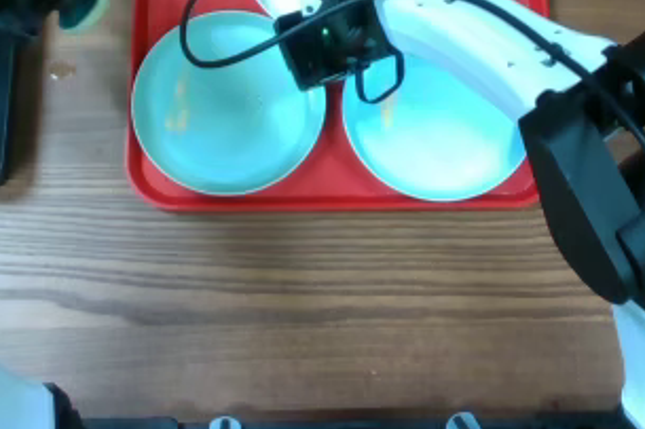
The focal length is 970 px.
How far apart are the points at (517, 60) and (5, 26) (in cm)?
42.3
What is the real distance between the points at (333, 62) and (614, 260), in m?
0.38
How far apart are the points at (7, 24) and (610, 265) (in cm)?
49.6
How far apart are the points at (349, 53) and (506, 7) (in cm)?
23.7
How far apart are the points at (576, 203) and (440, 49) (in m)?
0.16
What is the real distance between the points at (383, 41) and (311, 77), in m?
0.15
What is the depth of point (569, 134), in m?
0.49
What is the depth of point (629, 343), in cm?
62.0
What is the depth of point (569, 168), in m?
0.49
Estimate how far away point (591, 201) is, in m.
0.50
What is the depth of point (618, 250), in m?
0.51
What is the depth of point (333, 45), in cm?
80.6
